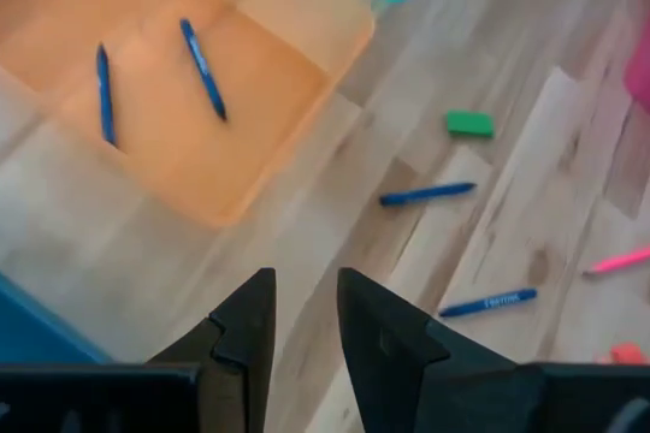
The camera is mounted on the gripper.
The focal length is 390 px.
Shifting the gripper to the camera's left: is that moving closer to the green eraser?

No.

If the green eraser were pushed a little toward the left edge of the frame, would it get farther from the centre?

No.

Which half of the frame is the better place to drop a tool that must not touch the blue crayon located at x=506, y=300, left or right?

Left.

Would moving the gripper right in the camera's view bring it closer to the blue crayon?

Yes.

